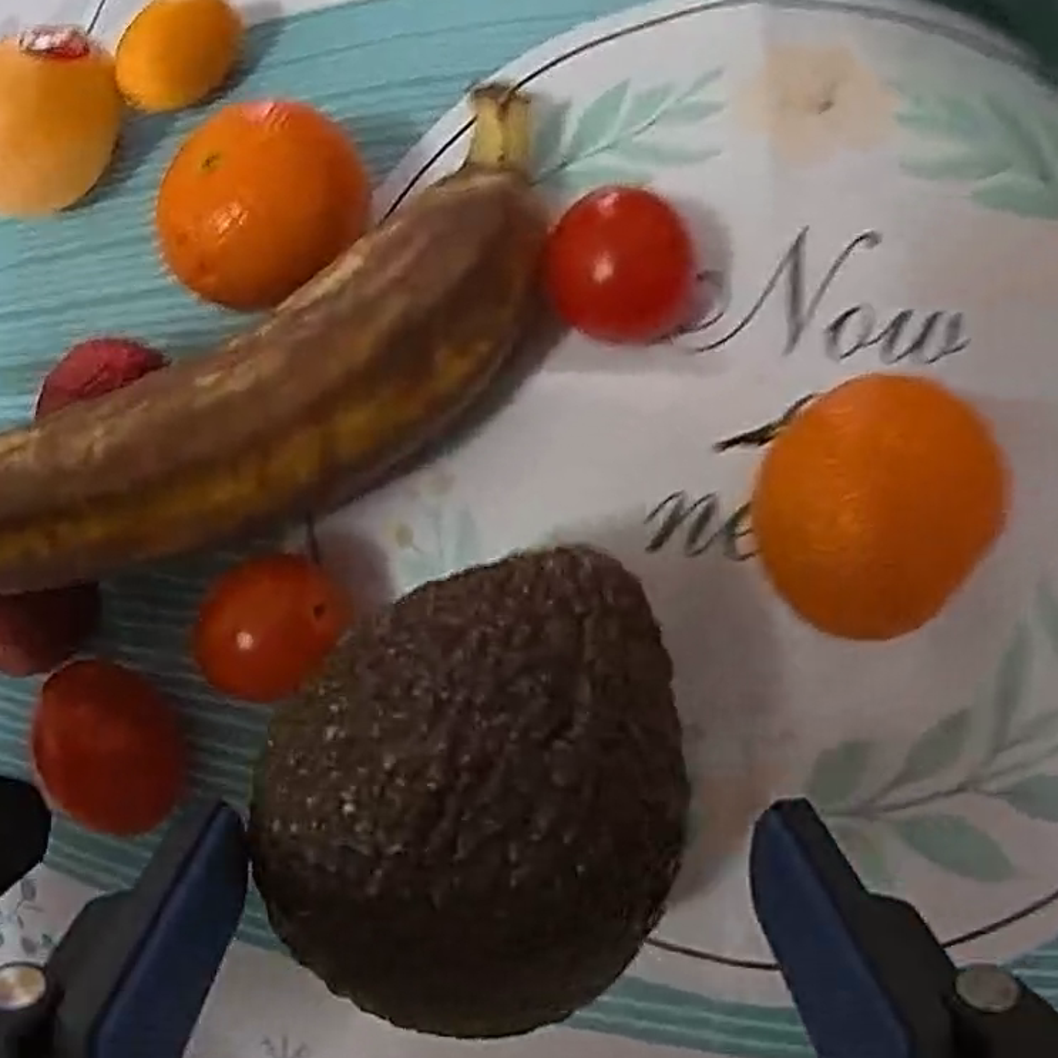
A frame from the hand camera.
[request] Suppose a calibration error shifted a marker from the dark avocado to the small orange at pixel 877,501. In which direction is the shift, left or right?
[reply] right
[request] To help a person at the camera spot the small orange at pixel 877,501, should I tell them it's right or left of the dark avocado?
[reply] right
